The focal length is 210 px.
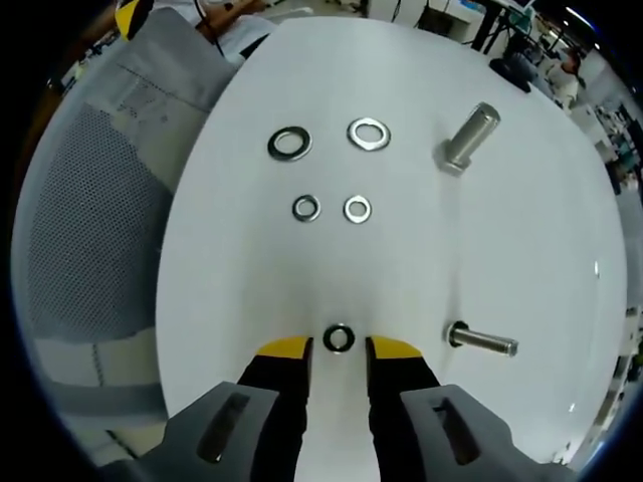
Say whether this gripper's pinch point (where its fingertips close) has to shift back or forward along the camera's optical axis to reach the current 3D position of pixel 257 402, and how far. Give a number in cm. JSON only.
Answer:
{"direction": "back", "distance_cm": 7.4}

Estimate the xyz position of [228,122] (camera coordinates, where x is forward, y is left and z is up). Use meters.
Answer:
(0.160, 0.096, 0.115)

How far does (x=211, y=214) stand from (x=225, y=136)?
0.077 m

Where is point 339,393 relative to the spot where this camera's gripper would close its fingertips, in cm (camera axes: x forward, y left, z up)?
(-1.2, -0.2, -3.7)

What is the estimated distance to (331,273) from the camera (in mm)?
131

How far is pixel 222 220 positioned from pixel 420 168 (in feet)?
0.505

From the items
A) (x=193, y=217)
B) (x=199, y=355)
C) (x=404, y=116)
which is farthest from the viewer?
(x=404, y=116)

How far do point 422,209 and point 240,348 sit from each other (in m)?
0.159

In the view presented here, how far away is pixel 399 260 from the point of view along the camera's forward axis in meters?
0.133

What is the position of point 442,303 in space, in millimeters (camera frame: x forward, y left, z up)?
(126, -76, -41)

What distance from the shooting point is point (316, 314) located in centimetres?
12.6

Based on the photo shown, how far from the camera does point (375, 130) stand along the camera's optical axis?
0.156 m

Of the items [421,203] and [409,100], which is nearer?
[421,203]

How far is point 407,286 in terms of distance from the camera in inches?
5.08

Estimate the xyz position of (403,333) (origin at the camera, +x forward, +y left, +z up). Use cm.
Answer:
(12.3, -4.7, -5.9)

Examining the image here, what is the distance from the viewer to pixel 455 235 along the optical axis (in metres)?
0.136

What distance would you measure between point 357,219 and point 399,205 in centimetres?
3.2

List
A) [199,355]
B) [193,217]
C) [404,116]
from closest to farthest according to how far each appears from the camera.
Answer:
[199,355], [193,217], [404,116]

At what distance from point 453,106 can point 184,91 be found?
0.331 m

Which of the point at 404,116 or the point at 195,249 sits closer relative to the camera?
the point at 195,249

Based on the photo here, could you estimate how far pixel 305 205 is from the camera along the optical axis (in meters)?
0.141

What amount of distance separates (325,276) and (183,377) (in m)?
0.143

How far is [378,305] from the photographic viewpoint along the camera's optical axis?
4.99 inches

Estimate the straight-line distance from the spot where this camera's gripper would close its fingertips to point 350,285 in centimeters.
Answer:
3.7

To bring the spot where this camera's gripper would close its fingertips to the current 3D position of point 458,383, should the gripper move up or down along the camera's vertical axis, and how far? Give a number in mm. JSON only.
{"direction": "down", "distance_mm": 44}

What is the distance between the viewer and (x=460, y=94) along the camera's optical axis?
0.175 meters
